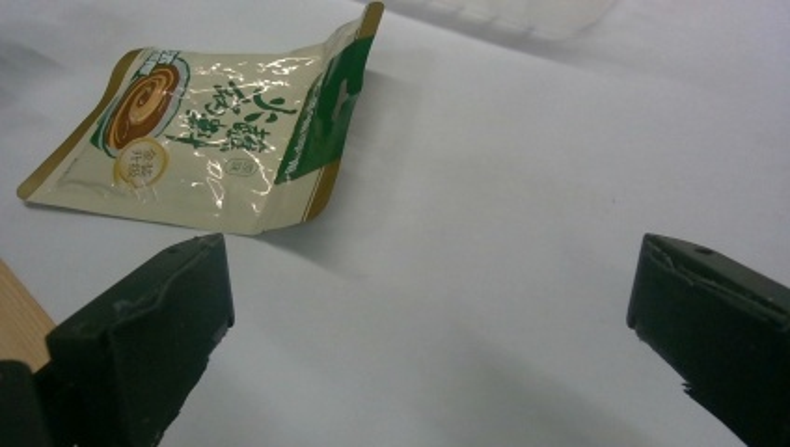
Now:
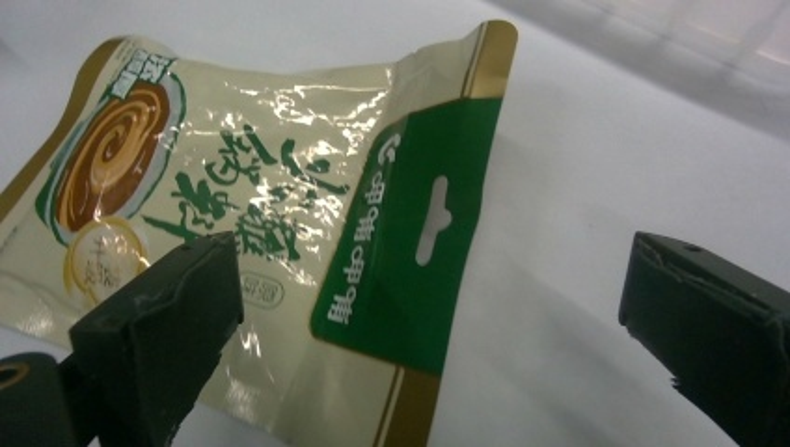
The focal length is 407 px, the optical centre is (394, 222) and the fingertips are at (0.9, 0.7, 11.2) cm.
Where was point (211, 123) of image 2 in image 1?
[207, 83]
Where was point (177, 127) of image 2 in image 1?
[185, 85]
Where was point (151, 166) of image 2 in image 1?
[169, 108]
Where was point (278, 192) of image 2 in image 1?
[252, 116]
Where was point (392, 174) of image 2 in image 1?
[320, 91]
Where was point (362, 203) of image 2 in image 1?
[304, 113]
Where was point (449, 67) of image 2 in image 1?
[350, 31]
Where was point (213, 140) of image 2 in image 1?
[209, 92]
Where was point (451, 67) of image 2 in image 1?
[351, 30]
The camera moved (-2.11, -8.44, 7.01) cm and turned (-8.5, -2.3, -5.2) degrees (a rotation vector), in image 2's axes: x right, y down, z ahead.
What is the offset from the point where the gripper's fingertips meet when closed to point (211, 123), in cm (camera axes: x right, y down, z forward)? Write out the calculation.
Same point in image 1: (207, 83)
Lens distortion: small
Without the rotation = (207, 83) rotated by (8.5, 2.3, 5.2) degrees = (231, -2)
Parallax in y = -2 − 123 = -125 px
Pixels from centre = -2 − 222 = -224 px
Depth = (focal length × move down − pixels from centre × move ahead) / parallax = (407 × (-8.44) − (-224) × 7.01) / (-125) = (-3435.08 − (-1570.24)) / (-125) = -1864.84 / (-125) = 14.9 cm
Right of the camera = (x − centre x) × depth / focal length = (211 − 394) × 14.9 / 407 = -6.7 cm
Down from the camera = (y − centre y) × depth / focal length = (123 − 222) × 14.9 / 407 = -3.6 cm
From the fingertips = (right, down, depth) − fingertips = (-6.7, -3.6, 14.9) − (0.9, 0.7, 11.2) = (-7.6, -4.3, 3.7) cm
Between the fingers? no
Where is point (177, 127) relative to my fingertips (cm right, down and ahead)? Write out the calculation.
Same point in image 1: (185, 85)
Lens distortion: small
Without the rotation = (185, 85) rotated by (8.5, 2.3, 5.2) degrees = (209, -2)
Parallax in y = -2 − 127 = -129 px
Pixels from centre = -2 − 222 = -224 px
Depth = (focal length × move down − pixels from centre × move ahead) / parallax = (407 × (-8.44) − (-224) × 7.01) / (-129) = (-3435.08 − (-1570.24)) / (-129) = -1864.84 / (-129) = 14.5 cm
Right of the camera = (x − centre x) × depth / focal length = (177 − 394) × 14.5 / 407 = -7.7 cm
Down from the camera = (y − centre y) × depth / focal length = (127 − 222) × 14.5 / 407 = -3.4 cm
From the fingertips = (right, down, depth) − fingertips = (-7.7, -3.4, 14.5) − (0.9, 0.7, 11.2) = (-8.6, -4.1, 3.3) cm
Between the fingers? no
